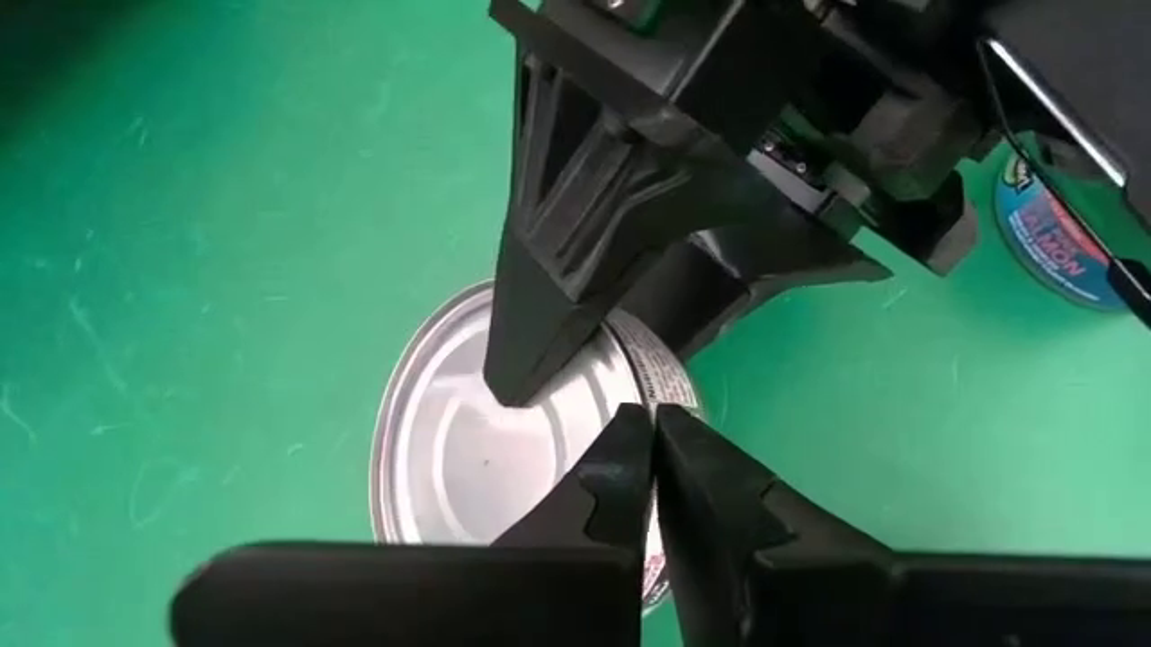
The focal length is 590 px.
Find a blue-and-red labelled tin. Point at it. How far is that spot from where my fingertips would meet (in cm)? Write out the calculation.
Where the fingertips would meet: at (634, 430), depth ≈ 11.0 cm
Blue-and-red labelled tin: at (1061, 257), depth ≈ 20.4 cm
Ahead = object depth - fingertip depth = 20.4 - 11.0 = 9.4 cm
Right of the fingertips ≈ 16.1 cm
Down from the fingertips ≈ -4.4 cm
Total distance = sqrt(ahead^2 + right^2 + down^2) = sqrt(9.4^2 + 16.1^2 + (-4.4)^2) = 19.2 cm
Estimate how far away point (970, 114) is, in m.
0.101
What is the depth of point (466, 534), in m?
0.121
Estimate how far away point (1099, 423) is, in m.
0.208
